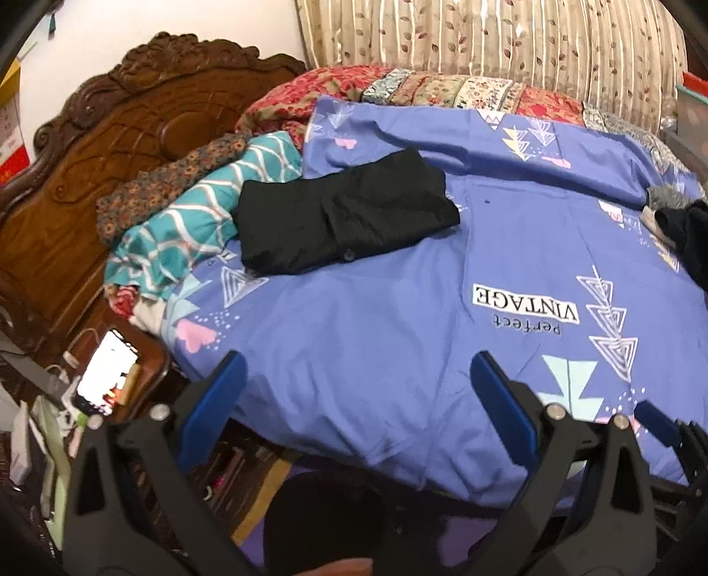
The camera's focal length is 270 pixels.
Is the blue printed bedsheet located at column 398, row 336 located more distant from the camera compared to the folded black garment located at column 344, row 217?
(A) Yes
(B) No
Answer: B
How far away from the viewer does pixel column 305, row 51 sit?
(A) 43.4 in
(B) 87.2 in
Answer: A
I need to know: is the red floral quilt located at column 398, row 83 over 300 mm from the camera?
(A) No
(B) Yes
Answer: B
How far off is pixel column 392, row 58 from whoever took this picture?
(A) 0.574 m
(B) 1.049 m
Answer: B
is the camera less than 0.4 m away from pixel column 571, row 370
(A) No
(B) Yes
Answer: B
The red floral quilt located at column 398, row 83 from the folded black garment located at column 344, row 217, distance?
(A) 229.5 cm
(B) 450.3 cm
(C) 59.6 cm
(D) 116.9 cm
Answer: C
